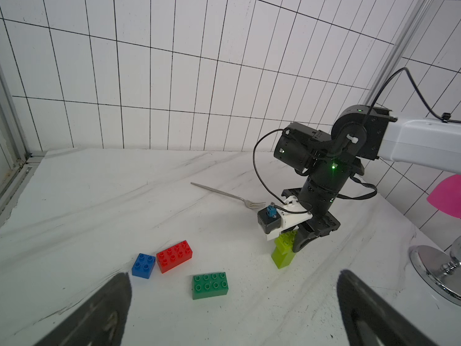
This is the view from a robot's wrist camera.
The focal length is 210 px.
1. In terms of depth, which comes first from the camera: the dark green brick at x=210, y=285 or the fork?
Options: the fork | the dark green brick
the dark green brick
2. What distance is the blue brick at x=144, y=265 from the camera at?
Options: 4.3 in | 7.9 in | 14.4 in | 2.4 in
14.4 in
3. Find the distance between the fork at x=227, y=194 and the dark green brick at x=210, y=285.
Options: 25.9 in | 9.5 in | 15.7 in | 42.7 in
9.5 in
